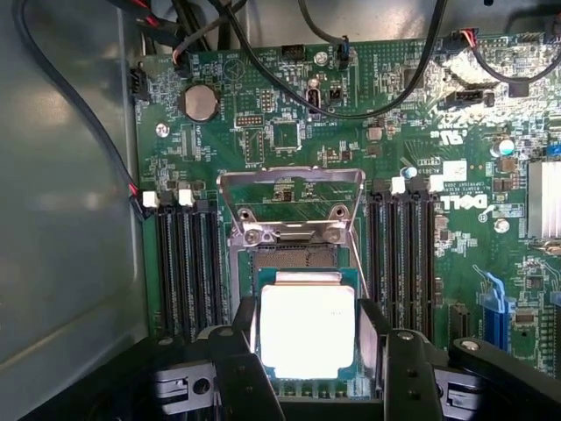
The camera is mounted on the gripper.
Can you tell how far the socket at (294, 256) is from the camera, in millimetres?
Roughly 201 mm.
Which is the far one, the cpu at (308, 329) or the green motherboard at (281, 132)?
The green motherboard is further away.
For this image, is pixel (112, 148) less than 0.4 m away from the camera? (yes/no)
Yes
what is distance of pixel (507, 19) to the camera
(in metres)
0.204 m or so.
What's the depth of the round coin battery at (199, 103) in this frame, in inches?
I'd say 7.8 in.
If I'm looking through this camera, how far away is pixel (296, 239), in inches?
Looks like 7.9 in.
